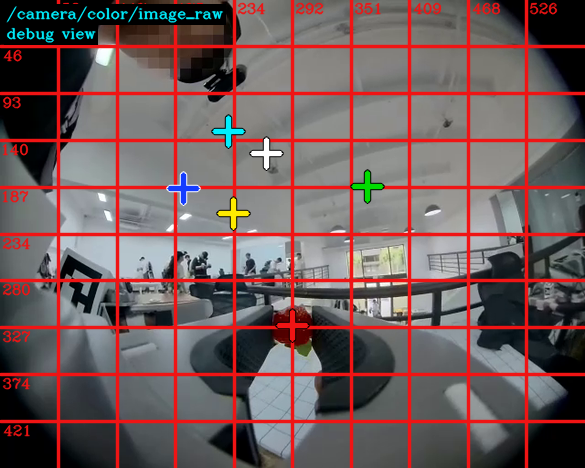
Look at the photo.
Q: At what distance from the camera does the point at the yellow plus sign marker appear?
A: 9.3 feet
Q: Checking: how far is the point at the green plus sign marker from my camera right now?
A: 13.0 feet
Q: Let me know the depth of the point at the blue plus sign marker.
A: 6.2 feet
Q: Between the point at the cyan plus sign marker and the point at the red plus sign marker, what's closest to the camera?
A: the point at the red plus sign marker
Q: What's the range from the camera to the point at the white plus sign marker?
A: 8.8 feet
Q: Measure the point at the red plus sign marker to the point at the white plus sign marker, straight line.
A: 10.7 feet
